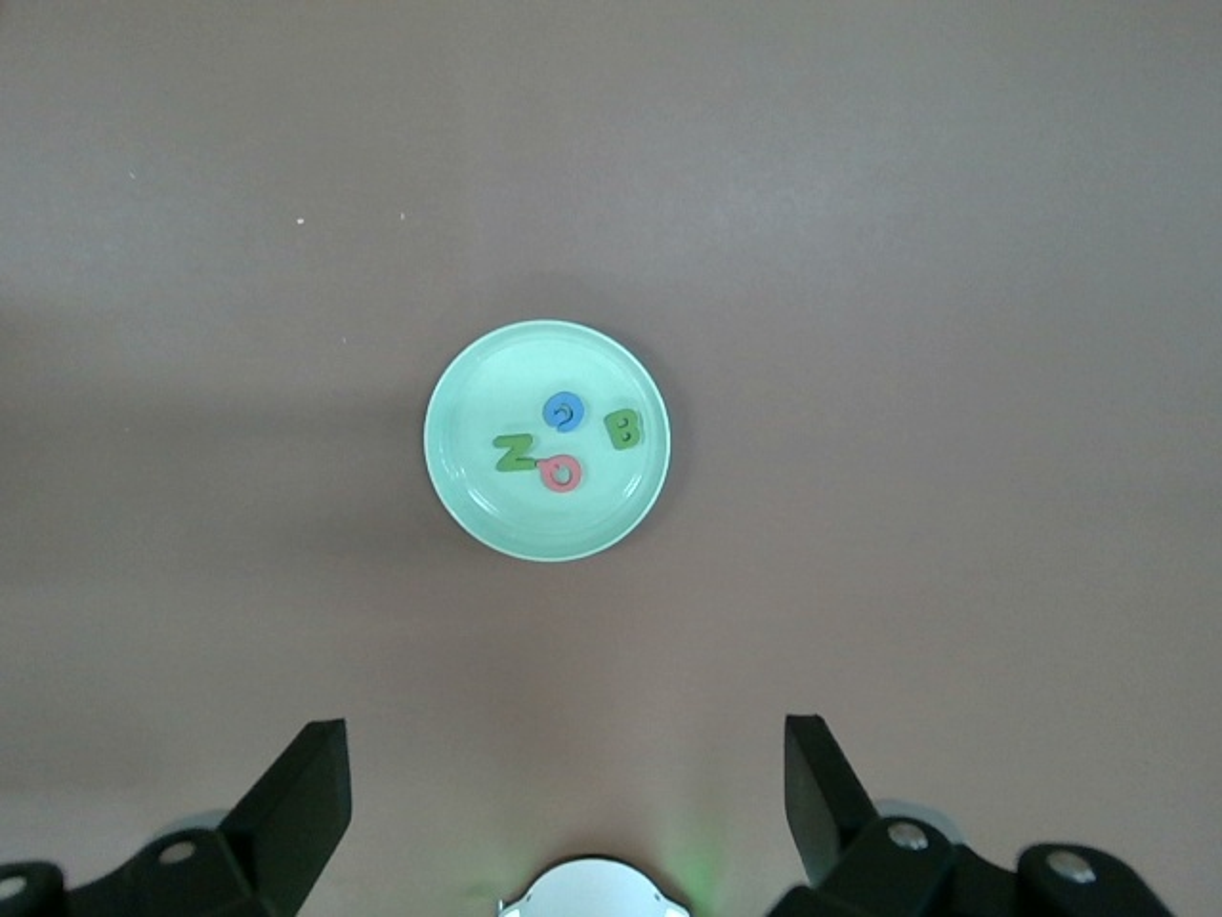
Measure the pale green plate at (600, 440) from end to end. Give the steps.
Real size: about 19.7 cm
Edges: (424, 441), (669, 441)
Size in pixels = 669 - 424 = 245 px
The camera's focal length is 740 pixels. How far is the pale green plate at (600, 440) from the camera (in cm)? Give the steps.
Distance = focal length * real size / size in pixels = 740 * 19.7 / 245 = 59.5 cm
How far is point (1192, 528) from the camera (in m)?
0.634
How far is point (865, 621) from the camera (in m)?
0.656
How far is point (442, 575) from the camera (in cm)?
64.8
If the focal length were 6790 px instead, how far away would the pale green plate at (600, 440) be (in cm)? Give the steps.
Distance = focal length * real size / size in pixels = 6790 * 19.7 / 245 = 546.0 cm
